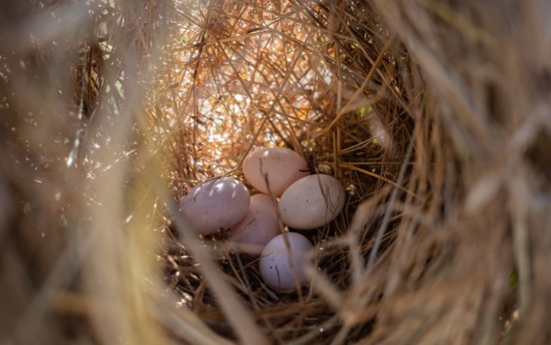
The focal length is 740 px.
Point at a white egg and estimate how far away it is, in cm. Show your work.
Pixel: (215, 205)
Endpoints: (185, 215), (248, 194)
Apparent size = √((248 − 185)² + (215 − 194)²) = 66 px
Real size ≈ 5.1 cm
Distance from the camera = focal length × real size / apparent size = 740 × 5.1 / 66 = 57.2 cm
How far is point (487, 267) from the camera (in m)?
0.396
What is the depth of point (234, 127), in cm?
68.1
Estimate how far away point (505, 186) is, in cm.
39.1
